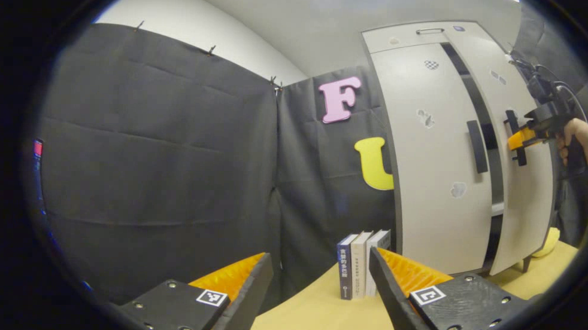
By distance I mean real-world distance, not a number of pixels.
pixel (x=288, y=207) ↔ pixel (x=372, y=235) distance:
622mm
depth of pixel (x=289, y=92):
1342mm
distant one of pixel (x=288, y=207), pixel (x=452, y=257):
Pixel (x=288, y=207)
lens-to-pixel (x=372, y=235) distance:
673mm
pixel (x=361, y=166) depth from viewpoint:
998mm
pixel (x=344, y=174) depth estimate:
1051mm
